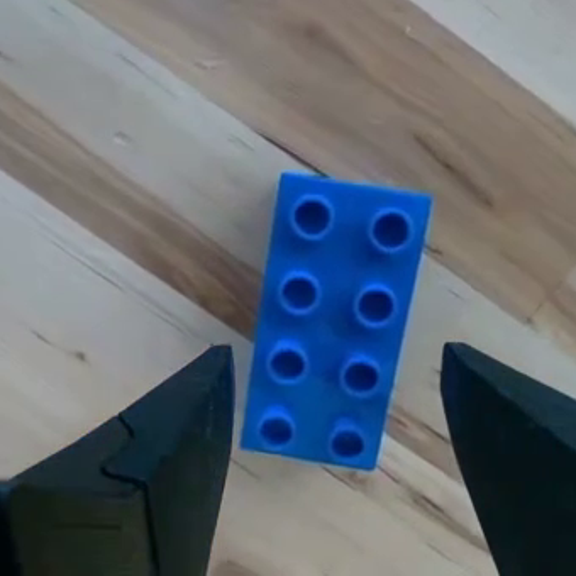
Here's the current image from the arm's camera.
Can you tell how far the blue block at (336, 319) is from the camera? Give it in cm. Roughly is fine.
12 cm
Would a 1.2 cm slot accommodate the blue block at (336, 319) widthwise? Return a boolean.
false
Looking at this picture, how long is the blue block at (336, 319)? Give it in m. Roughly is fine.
0.06 m
